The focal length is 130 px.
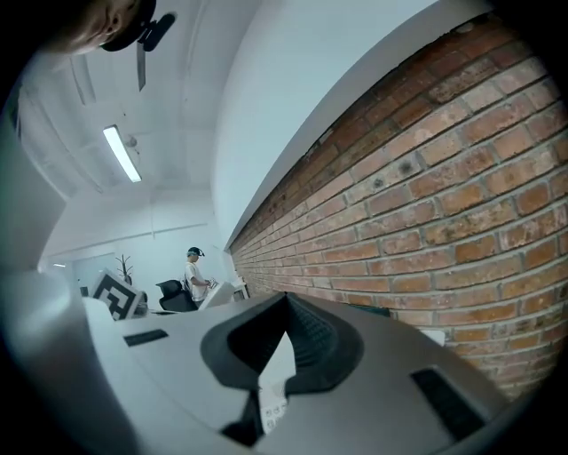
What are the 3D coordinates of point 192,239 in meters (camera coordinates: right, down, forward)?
(-2.131, 0.274, 2.714)

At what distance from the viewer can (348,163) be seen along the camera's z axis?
388 millimetres

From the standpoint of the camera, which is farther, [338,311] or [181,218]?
[181,218]

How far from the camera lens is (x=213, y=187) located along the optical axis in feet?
8.491

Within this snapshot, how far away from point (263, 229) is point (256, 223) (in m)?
0.137

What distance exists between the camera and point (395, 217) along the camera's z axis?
11.80 inches

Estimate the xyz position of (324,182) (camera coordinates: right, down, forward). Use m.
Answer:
(0.149, -0.170, 0.484)

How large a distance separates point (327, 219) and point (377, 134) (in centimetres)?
33.0

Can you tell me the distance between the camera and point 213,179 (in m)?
2.382

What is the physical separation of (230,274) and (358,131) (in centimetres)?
318.1

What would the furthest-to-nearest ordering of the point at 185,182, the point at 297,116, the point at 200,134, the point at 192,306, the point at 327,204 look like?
the point at 185,182, the point at 200,134, the point at 192,306, the point at 327,204, the point at 297,116

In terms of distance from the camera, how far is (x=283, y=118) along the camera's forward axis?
0.393 meters

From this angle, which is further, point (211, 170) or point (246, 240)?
point (211, 170)

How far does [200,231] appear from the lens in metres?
2.844

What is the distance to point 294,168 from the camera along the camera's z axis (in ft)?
2.019

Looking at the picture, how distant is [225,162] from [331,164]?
1206mm

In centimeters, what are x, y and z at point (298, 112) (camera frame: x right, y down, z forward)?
(4.1, -34.8, 33.1)

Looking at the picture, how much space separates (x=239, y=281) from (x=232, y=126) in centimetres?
223.9

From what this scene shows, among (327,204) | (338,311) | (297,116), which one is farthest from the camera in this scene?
(327,204)

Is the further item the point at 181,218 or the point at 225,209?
the point at 181,218

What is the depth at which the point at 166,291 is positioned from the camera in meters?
1.002

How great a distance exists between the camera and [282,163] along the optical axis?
0.509m

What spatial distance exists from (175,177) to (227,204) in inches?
90.24
